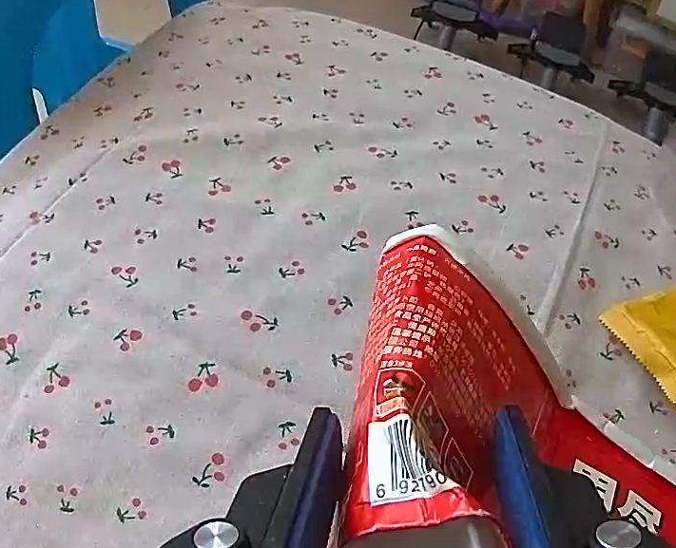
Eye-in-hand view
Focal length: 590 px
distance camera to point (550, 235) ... 34.8 centimeters
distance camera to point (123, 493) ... 23.4 centimeters
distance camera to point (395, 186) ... 36.4 centimeters
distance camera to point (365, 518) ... 8.9 centimeters
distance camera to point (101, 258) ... 31.2 centimeters
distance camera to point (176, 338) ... 28.5 centimeters
